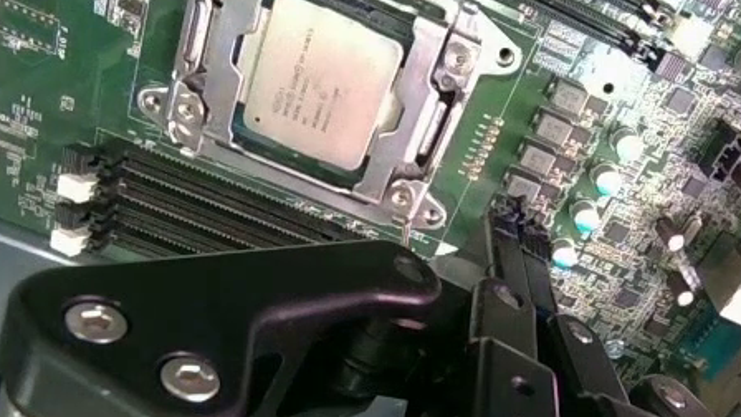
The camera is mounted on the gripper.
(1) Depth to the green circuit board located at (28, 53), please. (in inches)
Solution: approximately 7.7 in
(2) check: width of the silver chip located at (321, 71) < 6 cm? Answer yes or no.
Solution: yes
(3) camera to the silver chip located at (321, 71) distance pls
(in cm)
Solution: approximately 18.9 cm
